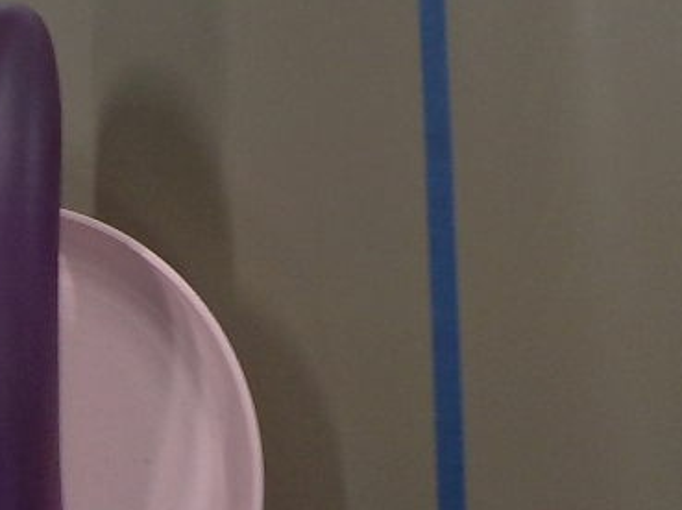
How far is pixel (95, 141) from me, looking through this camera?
33.5 cm or so.
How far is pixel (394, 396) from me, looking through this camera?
32.1 cm or so.
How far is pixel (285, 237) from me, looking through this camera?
32.7 cm or so.
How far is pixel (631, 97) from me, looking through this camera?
31.8 cm or so.
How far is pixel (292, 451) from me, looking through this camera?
32.2 cm or so.
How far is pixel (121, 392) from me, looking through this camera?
32.3 cm or so.
